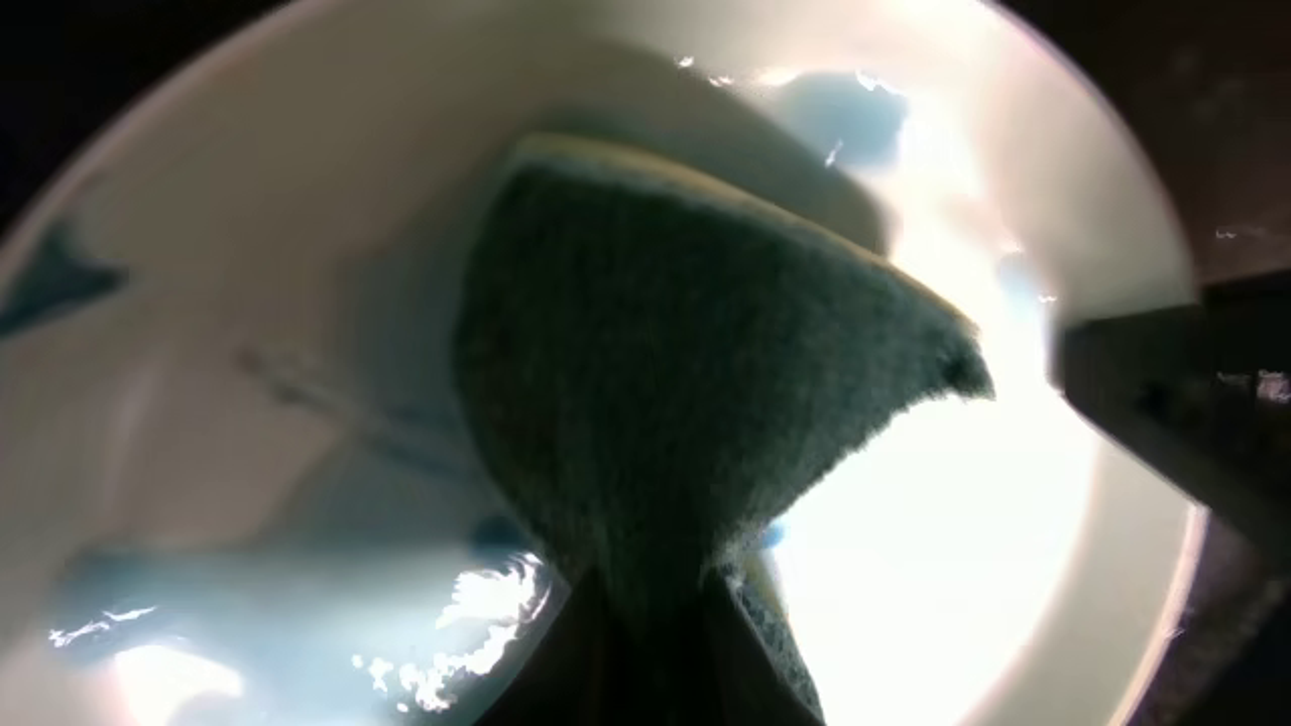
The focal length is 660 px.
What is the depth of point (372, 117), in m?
0.078
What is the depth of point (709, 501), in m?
0.081
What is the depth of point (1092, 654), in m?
0.144
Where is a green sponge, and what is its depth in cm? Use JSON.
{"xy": [696, 343], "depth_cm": 8.3}
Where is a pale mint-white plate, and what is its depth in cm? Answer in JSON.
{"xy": [230, 259], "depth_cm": 7.9}
